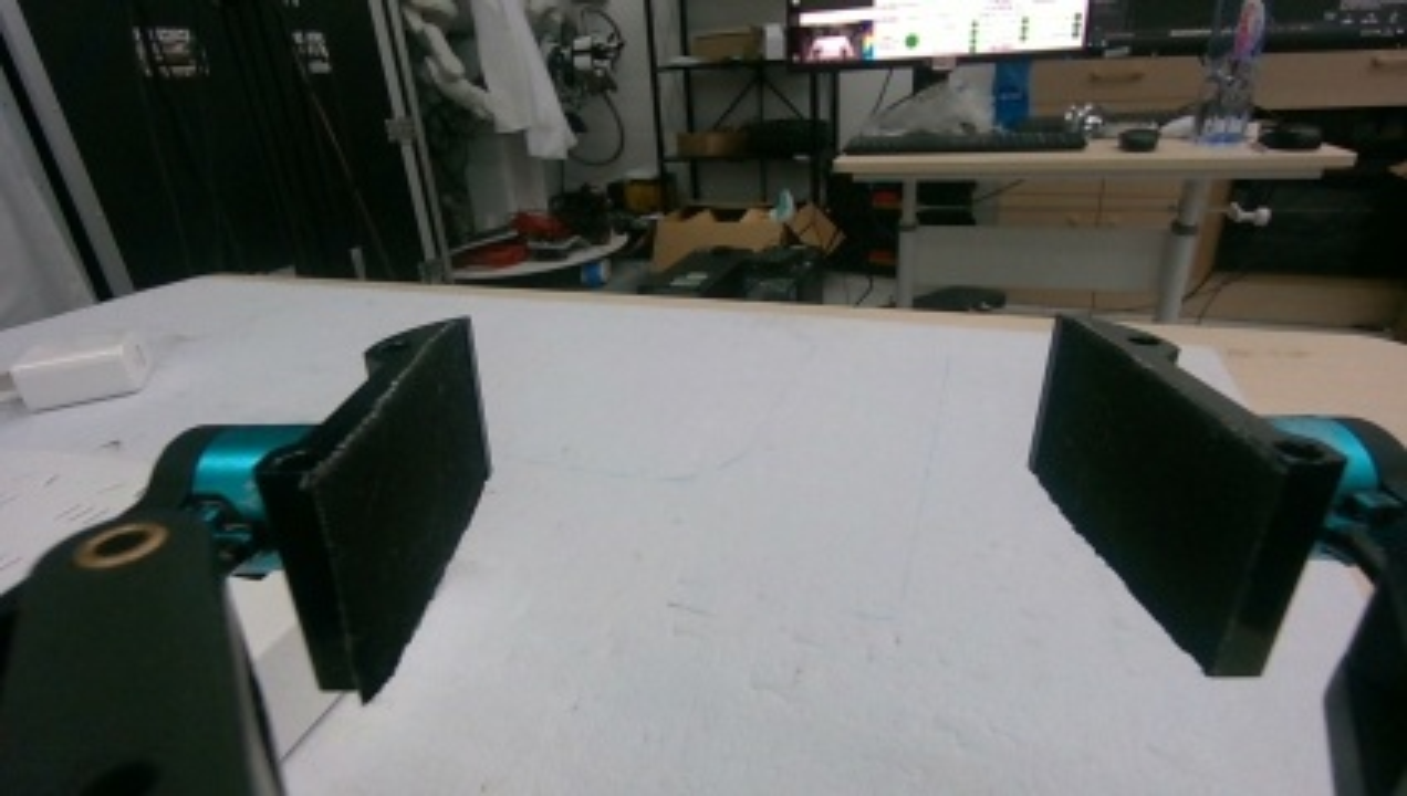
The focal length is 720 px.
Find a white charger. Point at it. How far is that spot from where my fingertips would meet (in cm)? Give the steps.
Where the fingertips would meet: pixel (760, 438), depth: about 11.2 cm
White charger: pixel (84, 369), depth: about 38.9 cm
Ahead = object depth - fingertip depth = 38.9 - 11.2 = 27.7 cm
Right of the fingertips: about -34.6 cm
Down from the fingertips: about -2.1 cm
Straight-line distance = sqrt(ahead^2 + right^2 + down^2) = sqrt(27.7^2 + (-34.6)^2 + (-2.1)^2) = 44.4 cm
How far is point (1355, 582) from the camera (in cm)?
20.5
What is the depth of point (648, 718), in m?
0.178
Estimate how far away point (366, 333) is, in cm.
47.5
